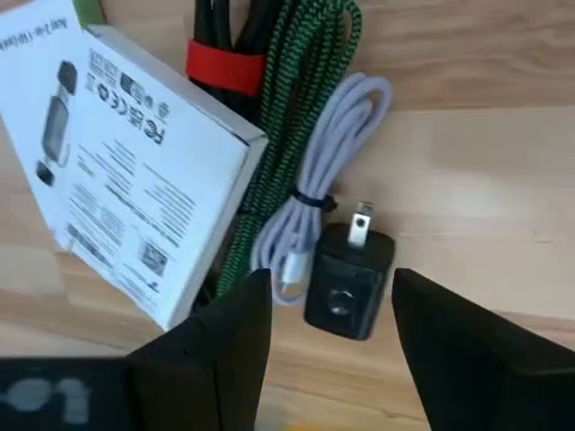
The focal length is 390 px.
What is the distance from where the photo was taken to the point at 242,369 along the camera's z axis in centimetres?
7.2

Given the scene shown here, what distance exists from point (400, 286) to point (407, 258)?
0.270 ft

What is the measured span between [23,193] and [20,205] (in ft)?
0.038

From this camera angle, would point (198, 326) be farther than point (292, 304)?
No

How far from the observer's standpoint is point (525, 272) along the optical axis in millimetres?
156

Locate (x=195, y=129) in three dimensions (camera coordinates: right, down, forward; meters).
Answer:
(-0.033, -0.031, 0.142)

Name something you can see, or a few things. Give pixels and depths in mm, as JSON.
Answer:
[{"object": "black charger plug", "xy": [346, 281], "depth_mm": 154}, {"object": "red strap", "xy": [229, 65], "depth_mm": 147}]

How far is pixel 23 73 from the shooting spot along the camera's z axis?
0.204m

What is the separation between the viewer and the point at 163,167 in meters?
0.155

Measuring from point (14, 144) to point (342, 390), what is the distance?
0.237 m

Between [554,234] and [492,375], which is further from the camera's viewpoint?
[554,234]

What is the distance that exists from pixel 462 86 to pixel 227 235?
122 millimetres

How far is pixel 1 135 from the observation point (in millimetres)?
257

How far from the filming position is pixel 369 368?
0.207 meters

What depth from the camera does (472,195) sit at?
153 millimetres

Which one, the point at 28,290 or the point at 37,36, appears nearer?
the point at 37,36

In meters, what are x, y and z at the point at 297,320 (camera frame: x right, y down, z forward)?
(0.006, 0.058, 0.215)

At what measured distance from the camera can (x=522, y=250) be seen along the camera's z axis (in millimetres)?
153
